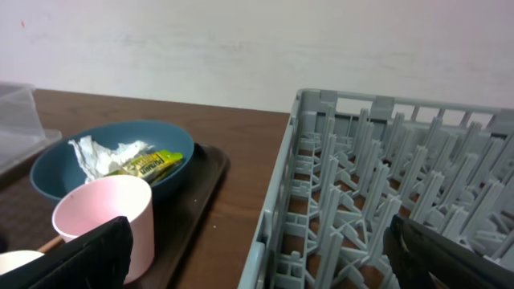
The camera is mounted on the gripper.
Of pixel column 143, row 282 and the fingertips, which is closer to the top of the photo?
The fingertips are nearer the top of the photo than pixel column 143, row 282.
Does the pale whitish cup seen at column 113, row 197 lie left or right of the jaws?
Left, that's it.
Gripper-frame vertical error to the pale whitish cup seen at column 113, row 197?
Move 8 cm down.
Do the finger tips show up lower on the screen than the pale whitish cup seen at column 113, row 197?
Yes.
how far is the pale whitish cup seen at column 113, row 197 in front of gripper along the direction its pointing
That'd be 13 cm.
